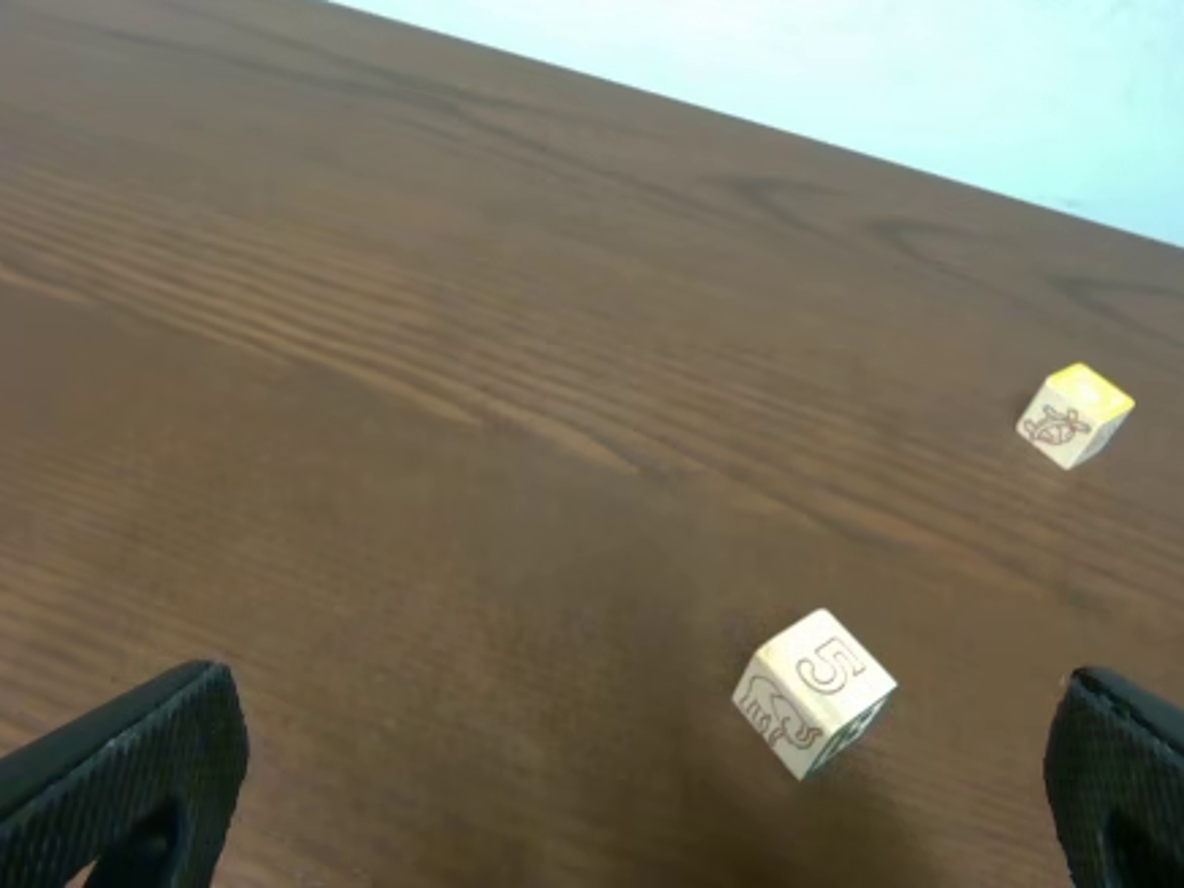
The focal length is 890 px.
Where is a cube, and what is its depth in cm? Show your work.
Position in the image: (810, 696)
Opposite edges: (761, 732), (861, 649)
Span in the image = √((861 - 761)² + (732 - 649)²) = 130 px
Physical span ≈ 3.7 cm
Distance from the camera = focal length · physical span / span in the image = 890 · 3.7 / 130 = 25.3 cm
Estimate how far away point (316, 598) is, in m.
0.26
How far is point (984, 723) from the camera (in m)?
0.28
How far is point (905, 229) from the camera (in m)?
0.52
